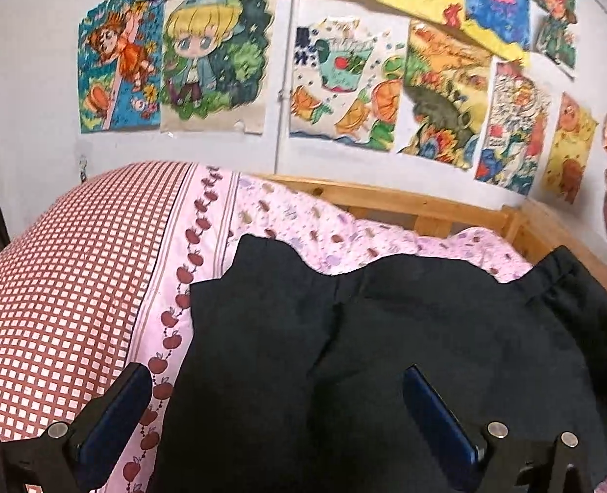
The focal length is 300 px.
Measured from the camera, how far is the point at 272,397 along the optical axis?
0.158 metres

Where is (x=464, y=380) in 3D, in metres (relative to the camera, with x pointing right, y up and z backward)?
(0.116, -0.090, -0.176)

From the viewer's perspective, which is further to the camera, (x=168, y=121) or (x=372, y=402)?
(x=168, y=121)

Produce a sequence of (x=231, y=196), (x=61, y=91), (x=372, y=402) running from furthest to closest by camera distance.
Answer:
(x=61, y=91) → (x=231, y=196) → (x=372, y=402)

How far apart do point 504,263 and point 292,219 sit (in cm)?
42.5

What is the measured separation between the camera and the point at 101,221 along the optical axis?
272 millimetres

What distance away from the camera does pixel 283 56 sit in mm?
587

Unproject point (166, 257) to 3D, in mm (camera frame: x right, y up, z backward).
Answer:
(-140, -9, -288)

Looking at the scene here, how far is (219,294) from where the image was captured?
22.9 cm

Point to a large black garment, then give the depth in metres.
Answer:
[380, 356], 0.193 metres

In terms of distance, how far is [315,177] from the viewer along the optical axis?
74.6 centimetres

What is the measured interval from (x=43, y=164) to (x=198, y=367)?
0.905 metres

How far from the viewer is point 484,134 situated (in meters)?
0.698

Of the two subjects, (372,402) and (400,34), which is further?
(400,34)

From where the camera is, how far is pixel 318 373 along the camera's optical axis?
0.179 meters

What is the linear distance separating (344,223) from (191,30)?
559mm

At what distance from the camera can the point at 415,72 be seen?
0.613 metres

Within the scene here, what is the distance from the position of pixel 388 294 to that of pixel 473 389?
0.112m
